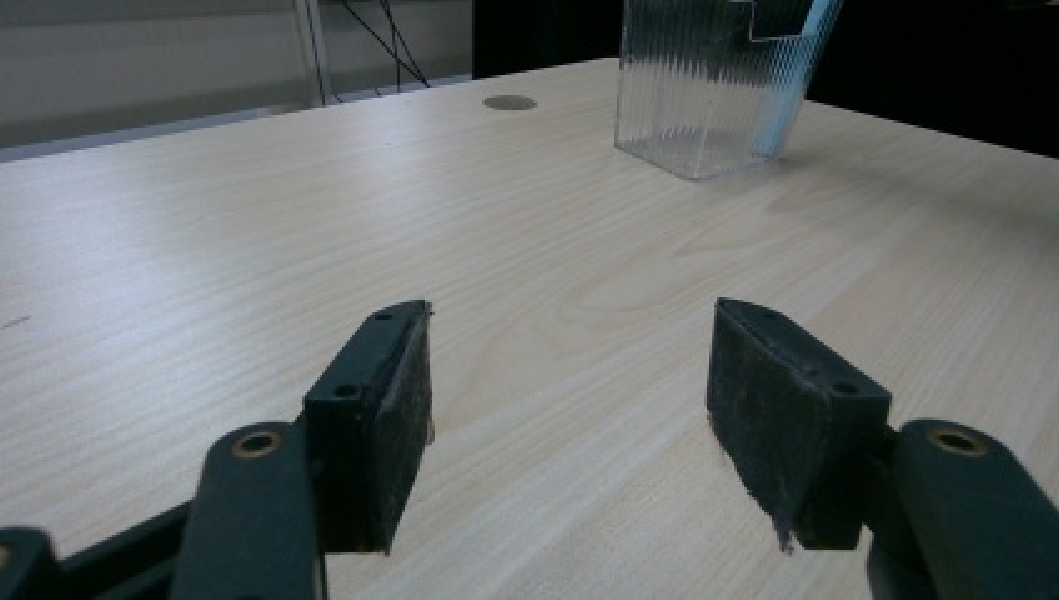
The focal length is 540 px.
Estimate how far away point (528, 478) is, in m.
0.158
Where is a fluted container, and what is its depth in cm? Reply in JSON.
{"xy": [718, 56], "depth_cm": 30.0}
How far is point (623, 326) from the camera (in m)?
0.221
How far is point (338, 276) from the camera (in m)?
0.239
